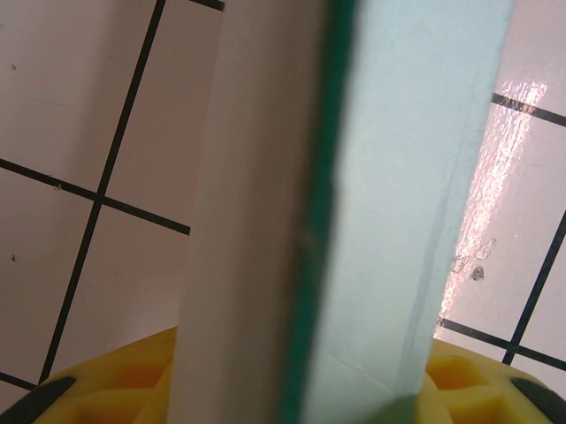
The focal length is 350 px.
How far does the surface at (466, 115) sit from the surface at (522, 321)?
[A] 57 centimetres [B] 14 centimetres [C] 36 centimetres [D] 23 centimetres
B

Quick one: the surface at (402, 284) or the surface at (99, 349), which is farther out from the camera?
[A] the surface at (402, 284) [B] the surface at (99, 349)
B

Quick one: depth of the surface at (175, 89)?
[A] 10 centimetres [B] 16 centimetres
B

distance from camera to the surface at (466, 115)?
[A] 4 centimetres [B] 5 centimetres
B

How far do you reckon the surface at (175, 89) is from the surface at (101, 291)?
[A] 2 centimetres [B] 6 centimetres [C] 10 centimetres [D] 3 centimetres
C

Estimate how far from the lens the surface at (348, 224) is.
[A] 4 centimetres [B] 5 centimetres
B

